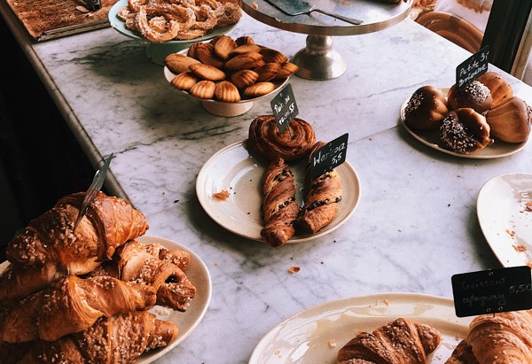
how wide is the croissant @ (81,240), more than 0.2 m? no
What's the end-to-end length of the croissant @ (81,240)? 0.18 m
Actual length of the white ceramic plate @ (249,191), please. 0.26 m
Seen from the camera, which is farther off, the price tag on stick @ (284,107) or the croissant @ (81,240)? the price tag on stick
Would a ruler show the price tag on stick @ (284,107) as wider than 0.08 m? no
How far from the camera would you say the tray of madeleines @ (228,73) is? 1.51 m
